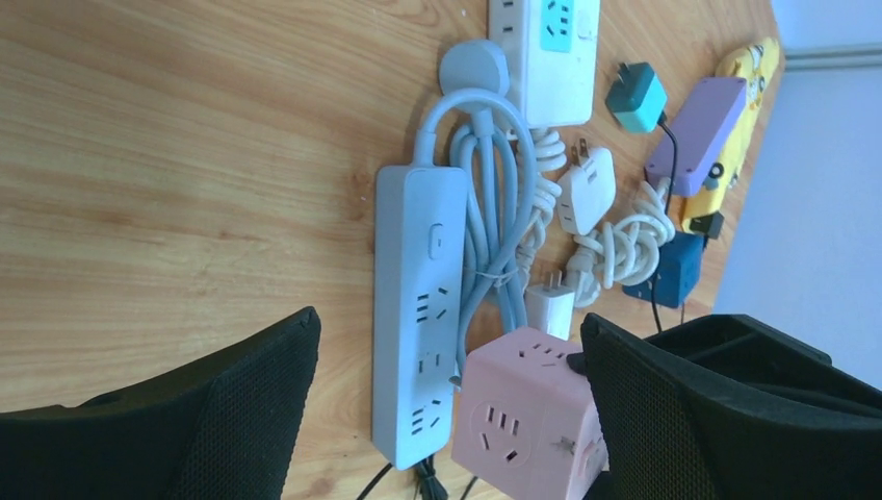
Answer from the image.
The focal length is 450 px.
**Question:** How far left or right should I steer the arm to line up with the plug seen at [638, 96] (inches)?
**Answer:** right 5.9 in

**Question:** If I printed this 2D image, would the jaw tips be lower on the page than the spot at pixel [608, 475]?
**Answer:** no

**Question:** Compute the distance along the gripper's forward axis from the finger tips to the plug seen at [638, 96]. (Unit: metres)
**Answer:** 0.251 m

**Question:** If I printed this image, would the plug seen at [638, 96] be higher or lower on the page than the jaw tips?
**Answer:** higher

